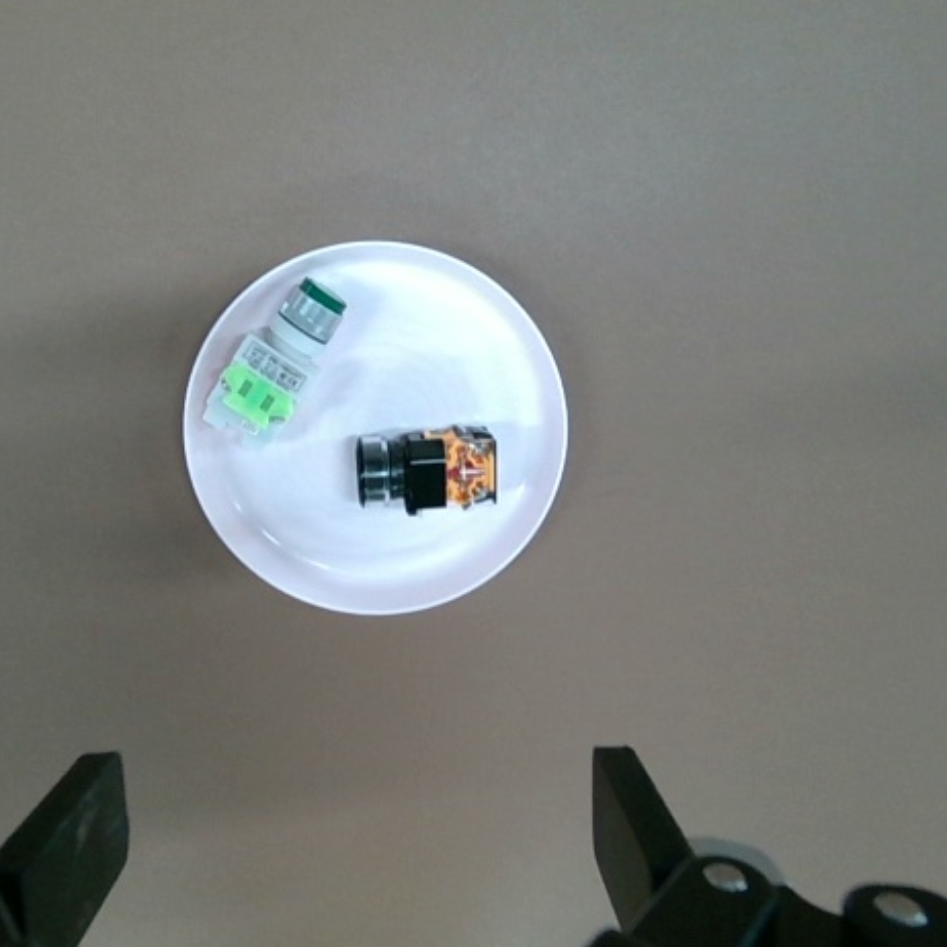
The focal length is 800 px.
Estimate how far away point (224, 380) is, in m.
0.363
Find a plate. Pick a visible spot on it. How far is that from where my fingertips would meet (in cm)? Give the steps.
Where the fingertips would meet: at (357, 763), depth ≈ 16.4 cm
Plate: at (431, 349), depth ≈ 38.7 cm
Ahead = object depth − fingertip depth = 38.7 − 16.4 = 22.3 cm
Right of the fingertips ≈ 2.1 cm
Down from the fingertips ≈ -12.1 cm
Distance = √(ahead² + right² + down²) = √(22.3² + 2.1² + (-12.1)²) = 25.5 cm
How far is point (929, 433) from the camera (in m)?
0.410
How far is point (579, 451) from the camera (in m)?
0.408
